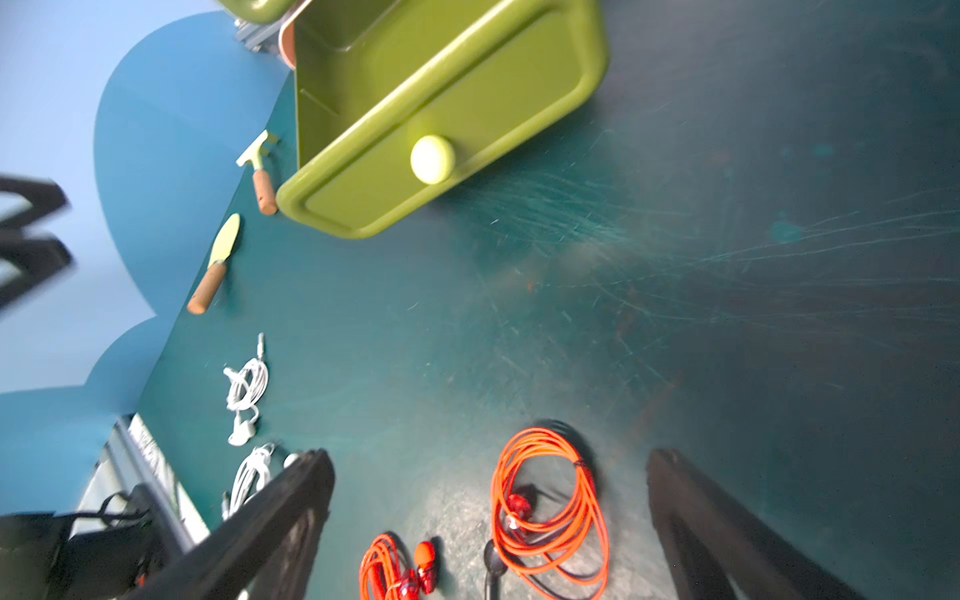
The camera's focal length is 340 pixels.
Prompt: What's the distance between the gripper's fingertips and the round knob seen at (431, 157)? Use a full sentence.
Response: The round knob seen at (431, 157) sits 14.5 cm from the gripper's fingertips.

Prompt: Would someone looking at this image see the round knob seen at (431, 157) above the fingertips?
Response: Yes.

